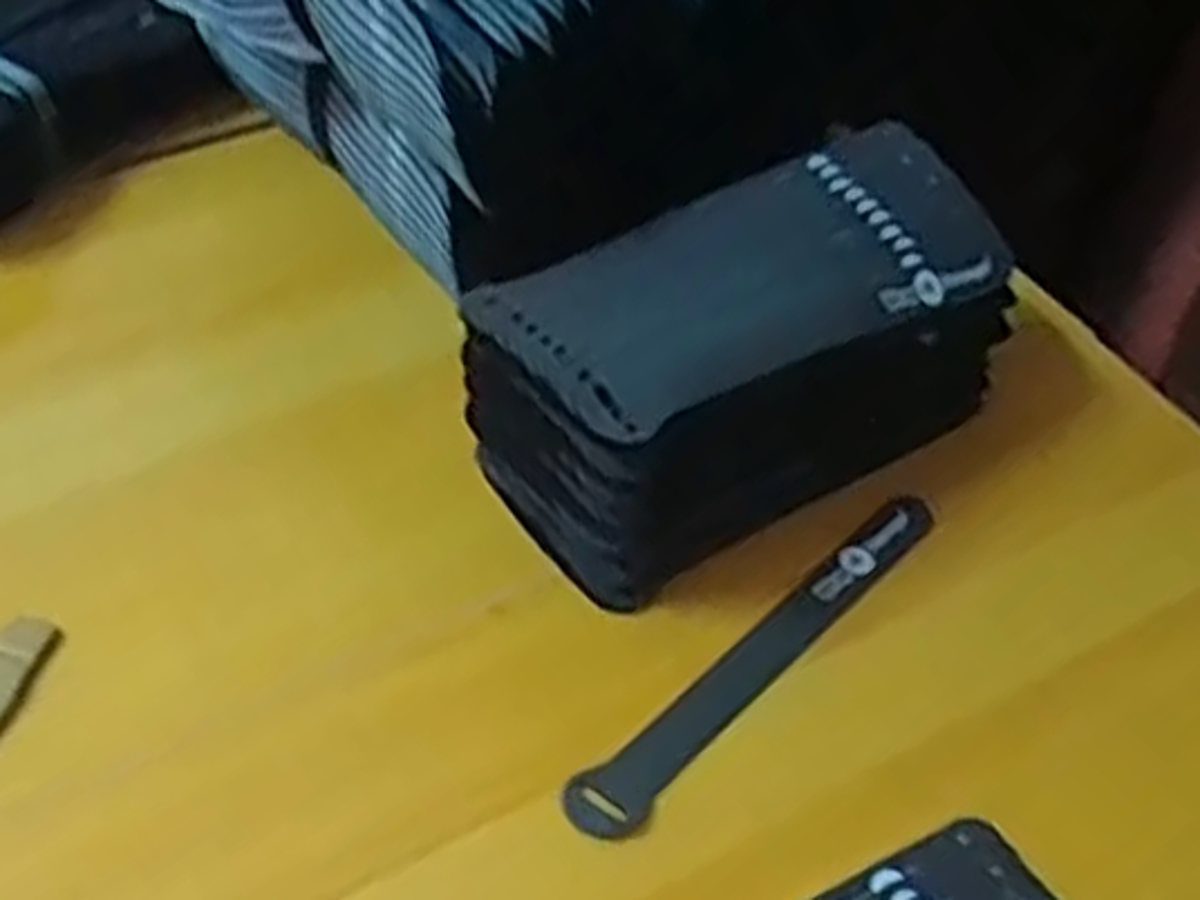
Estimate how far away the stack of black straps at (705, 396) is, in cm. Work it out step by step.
Edge pixels: (490, 485), (979, 203)
Actual size ≈ 20.7 cm
Size in pixels = sqrt((979 - 490)^2 + (485 - 203)^2) = 564 px
Focal length ≈ 1390 px
Distance = focal length * actual size / size in pixels = 1390 * 20.7 / 564 = 51.0 cm
